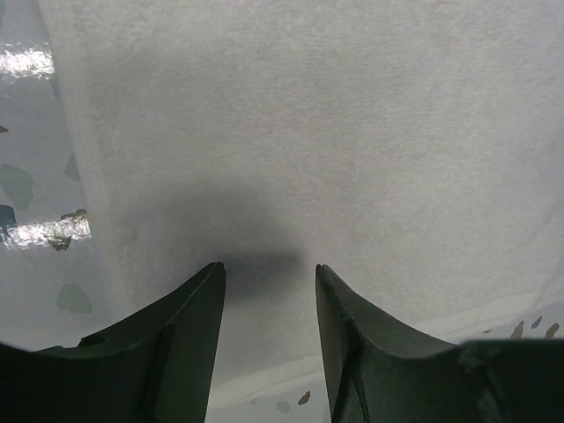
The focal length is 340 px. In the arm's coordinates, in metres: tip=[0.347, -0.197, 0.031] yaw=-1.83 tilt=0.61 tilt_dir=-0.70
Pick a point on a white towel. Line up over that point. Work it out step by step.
White towel: at (376, 140)
Where the gripper would land: (260, 257)
Gap right in the image: about 0.057 m
Gap up in the image: about 0.053 m
Image right, in the arm's axes = (cos(yaw), sin(yaw)) = (cos(-1.83), sin(-1.83)) = (-0.256, -0.967)
Image up, in the arm's axes = (-sin(yaw), cos(yaw)) = (0.967, -0.256)
Move = gap right * image right + gap up * image up = 0.057 * (-0.256, -0.967) + 0.053 * (0.967, -0.256) = (0.037, -0.069) m
Goal = tip + move = (0.347, -0.197) + (0.037, -0.069) = (0.384, -0.266) m
Distance to move = sqrt(0.037^2 + (-0.069)^2) = 0.078 m
Lined up to begin with (within 0.02 m)? 0.078 >= 0.02, so no
